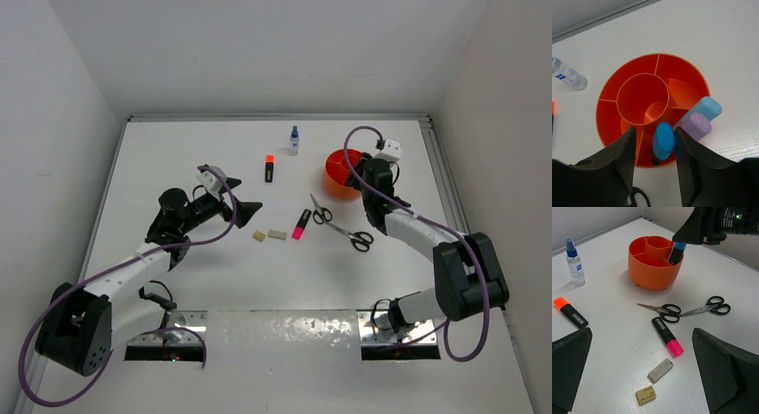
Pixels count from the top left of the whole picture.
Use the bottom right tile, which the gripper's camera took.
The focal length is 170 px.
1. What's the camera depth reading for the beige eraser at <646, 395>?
11.7 inches
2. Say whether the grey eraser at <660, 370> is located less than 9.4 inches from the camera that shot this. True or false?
false
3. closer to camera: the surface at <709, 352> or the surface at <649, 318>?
the surface at <709, 352>
